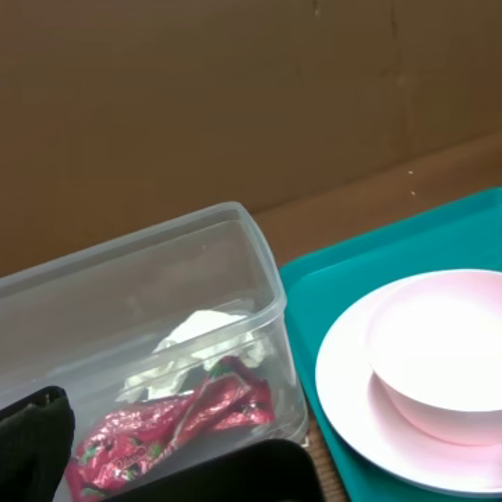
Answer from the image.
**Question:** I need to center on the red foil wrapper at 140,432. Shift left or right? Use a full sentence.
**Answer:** For alignment with the red foil wrapper at 140,432, the direction of travel is left.

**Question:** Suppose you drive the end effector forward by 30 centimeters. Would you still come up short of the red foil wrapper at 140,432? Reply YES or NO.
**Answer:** NO.

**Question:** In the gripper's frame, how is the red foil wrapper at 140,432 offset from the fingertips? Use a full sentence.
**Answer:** Move the gripper 9.7 centimeters left, 16.1 centimeters down and 14.0 centimeters forward.

